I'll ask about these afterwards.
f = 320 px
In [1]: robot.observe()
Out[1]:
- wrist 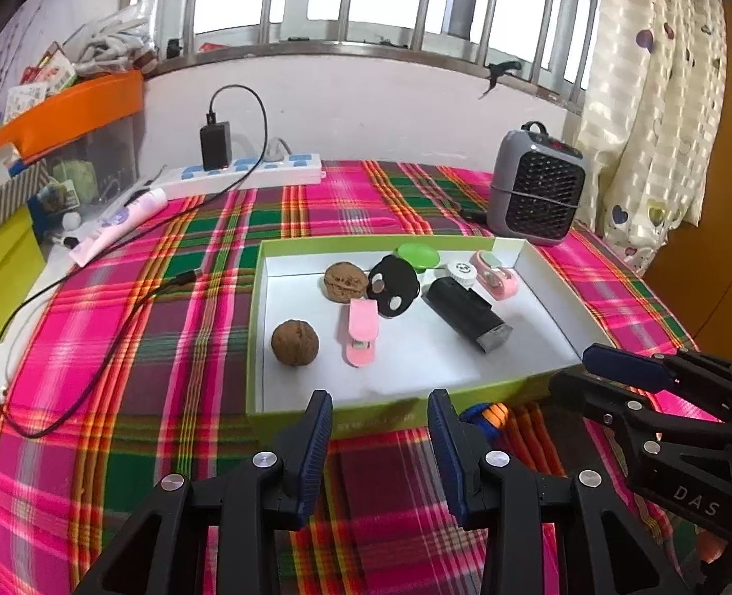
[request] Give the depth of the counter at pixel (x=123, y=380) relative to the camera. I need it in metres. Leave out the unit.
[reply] 0.162
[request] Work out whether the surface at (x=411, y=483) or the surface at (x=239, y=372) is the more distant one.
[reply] surface at (x=239, y=372)
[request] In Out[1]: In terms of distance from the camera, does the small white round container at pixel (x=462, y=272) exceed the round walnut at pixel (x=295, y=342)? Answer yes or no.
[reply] Yes
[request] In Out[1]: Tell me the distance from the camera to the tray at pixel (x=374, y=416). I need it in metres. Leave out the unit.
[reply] 0.140
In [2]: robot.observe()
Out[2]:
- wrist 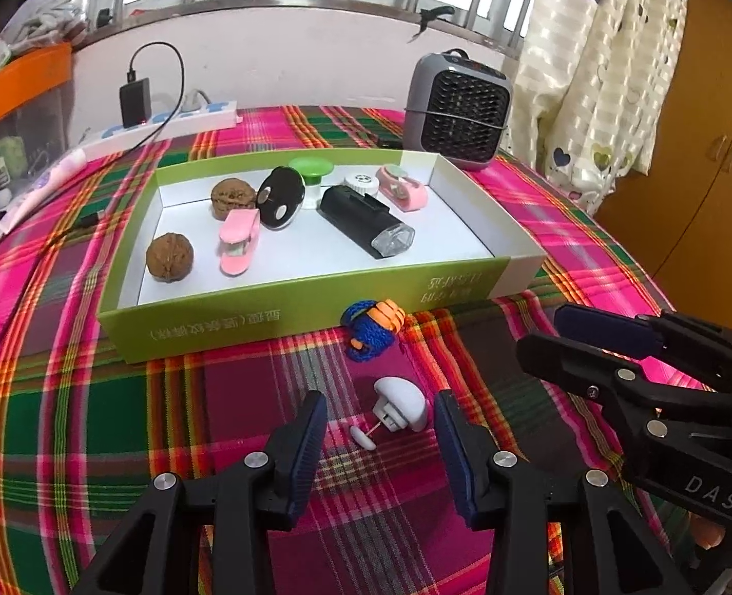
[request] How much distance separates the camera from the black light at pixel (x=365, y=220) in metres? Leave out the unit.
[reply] 0.191
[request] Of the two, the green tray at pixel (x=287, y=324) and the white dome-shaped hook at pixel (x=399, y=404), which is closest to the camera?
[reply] white dome-shaped hook
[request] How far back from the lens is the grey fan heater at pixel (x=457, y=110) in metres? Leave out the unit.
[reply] 0.281
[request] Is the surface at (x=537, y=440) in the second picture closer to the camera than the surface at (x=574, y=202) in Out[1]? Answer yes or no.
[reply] Yes
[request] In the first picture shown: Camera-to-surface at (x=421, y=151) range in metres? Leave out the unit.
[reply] 0.582
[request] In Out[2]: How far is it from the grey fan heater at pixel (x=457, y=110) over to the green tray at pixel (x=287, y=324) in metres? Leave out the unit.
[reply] 0.285
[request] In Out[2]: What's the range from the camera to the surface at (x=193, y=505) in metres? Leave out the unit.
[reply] 0.058
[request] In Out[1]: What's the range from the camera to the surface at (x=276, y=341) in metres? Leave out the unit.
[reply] 0.174
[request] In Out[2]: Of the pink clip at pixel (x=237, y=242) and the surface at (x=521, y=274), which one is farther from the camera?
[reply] surface at (x=521, y=274)
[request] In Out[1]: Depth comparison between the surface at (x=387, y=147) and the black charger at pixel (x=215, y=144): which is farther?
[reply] surface at (x=387, y=147)
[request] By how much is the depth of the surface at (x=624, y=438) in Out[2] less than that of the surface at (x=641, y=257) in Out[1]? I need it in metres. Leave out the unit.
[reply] 0.568
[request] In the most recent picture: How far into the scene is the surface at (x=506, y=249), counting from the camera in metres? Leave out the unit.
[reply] 0.206
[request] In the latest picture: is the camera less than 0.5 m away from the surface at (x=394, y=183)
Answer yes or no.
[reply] Yes
